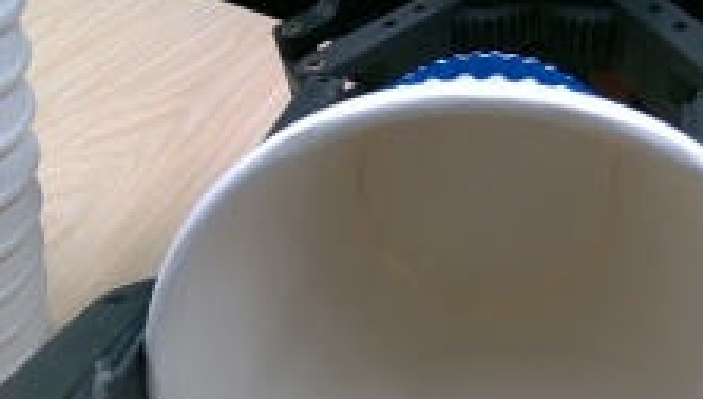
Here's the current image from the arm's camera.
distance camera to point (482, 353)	11.7 cm
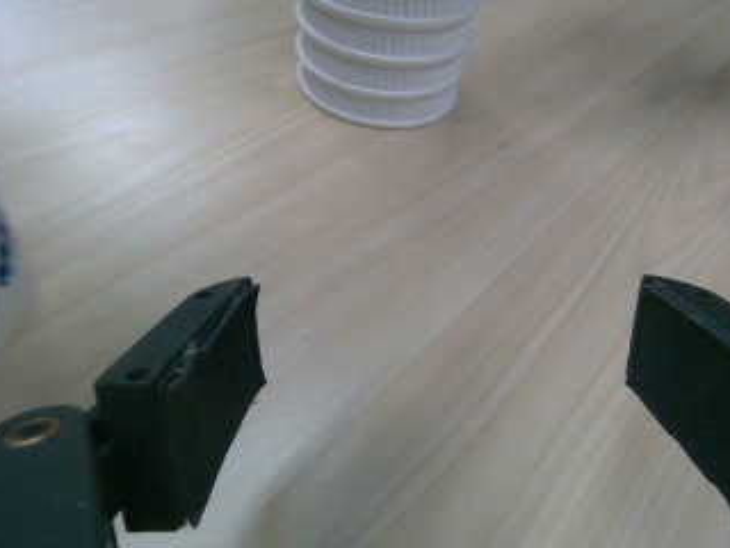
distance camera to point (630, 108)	25.7 cm
